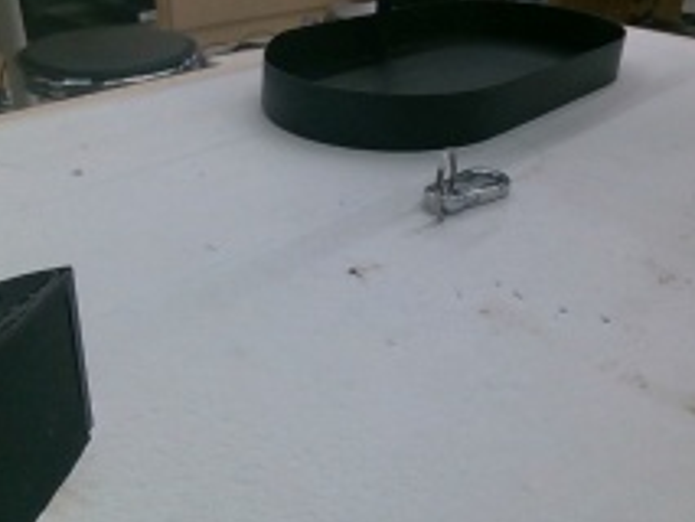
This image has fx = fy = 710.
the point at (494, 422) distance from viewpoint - 196 mm
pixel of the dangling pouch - Not in view
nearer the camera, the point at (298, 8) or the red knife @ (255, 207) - No red knife in this image
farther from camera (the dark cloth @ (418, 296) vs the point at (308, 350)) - No dark cloth in this image
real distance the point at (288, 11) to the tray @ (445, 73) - 2763 mm
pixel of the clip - (468, 187)
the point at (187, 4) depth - 2732 mm
